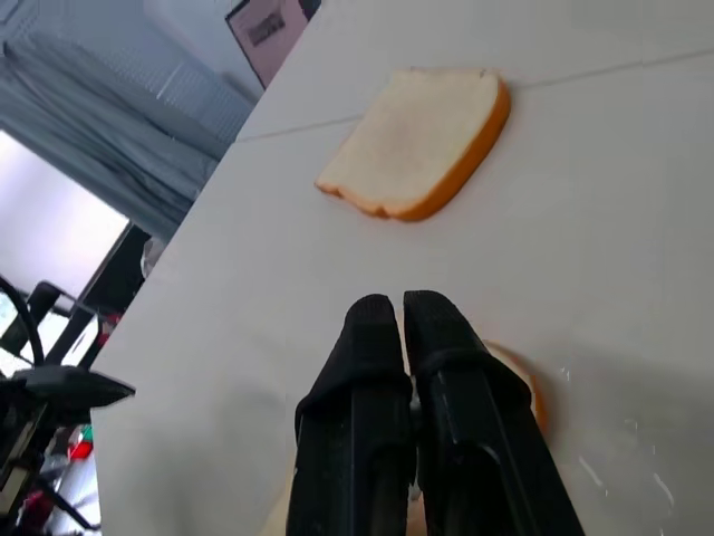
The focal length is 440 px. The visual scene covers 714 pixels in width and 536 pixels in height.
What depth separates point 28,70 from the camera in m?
1.139

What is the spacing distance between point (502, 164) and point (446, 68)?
12.6cm

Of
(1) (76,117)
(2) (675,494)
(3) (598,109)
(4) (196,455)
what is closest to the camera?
(2) (675,494)

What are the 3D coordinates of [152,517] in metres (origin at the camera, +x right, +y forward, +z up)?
(-0.133, 0.290, -0.166)

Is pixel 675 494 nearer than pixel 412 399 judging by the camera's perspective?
No

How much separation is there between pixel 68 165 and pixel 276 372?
49.02 inches

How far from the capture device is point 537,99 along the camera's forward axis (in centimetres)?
23.1

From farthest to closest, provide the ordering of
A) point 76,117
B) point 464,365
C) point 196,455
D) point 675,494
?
point 76,117
point 196,455
point 675,494
point 464,365

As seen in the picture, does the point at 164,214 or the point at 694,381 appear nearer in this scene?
the point at 694,381

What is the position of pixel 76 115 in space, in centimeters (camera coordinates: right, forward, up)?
(-76.1, 120.0, 42.5)

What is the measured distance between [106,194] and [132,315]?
2.794 ft

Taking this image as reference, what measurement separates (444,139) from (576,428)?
0.168 meters

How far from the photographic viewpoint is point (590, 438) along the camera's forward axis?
0.451 ft

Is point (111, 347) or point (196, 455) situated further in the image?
point (111, 347)

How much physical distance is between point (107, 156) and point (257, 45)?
55.9 cm

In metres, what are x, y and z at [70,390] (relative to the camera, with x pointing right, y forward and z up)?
(-0.130, 0.201, -0.056)

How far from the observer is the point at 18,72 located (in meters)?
1.129

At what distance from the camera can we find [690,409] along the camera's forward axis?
4.89 inches

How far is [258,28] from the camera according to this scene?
995mm

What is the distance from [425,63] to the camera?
34.1 centimetres

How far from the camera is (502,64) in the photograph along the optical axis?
0.880 feet

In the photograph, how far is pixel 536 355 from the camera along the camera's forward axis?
0.533 ft

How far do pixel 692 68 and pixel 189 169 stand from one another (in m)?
1.303
